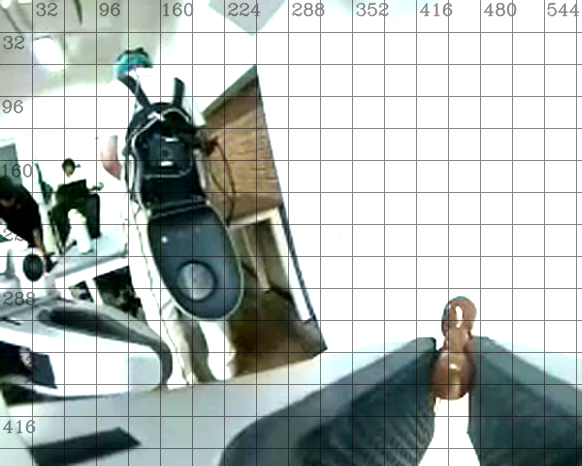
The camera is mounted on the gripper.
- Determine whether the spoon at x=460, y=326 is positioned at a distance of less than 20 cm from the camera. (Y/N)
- Y
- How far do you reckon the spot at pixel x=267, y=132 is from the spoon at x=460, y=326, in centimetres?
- 210.5 cm
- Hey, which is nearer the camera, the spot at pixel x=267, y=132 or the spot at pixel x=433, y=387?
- the spot at pixel x=433, y=387
